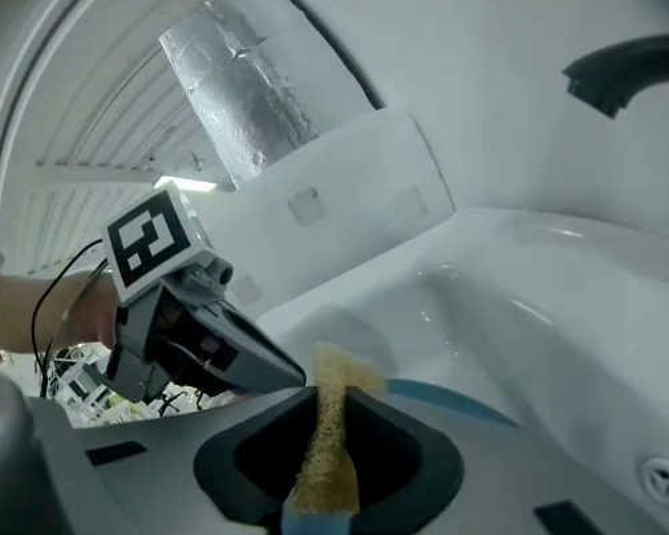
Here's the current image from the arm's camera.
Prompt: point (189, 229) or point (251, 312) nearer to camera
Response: point (189, 229)

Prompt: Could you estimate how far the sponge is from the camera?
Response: 3.3 in

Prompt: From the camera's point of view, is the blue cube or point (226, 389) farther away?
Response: I'd need a view that shows the blue cube, and this one doesn't.

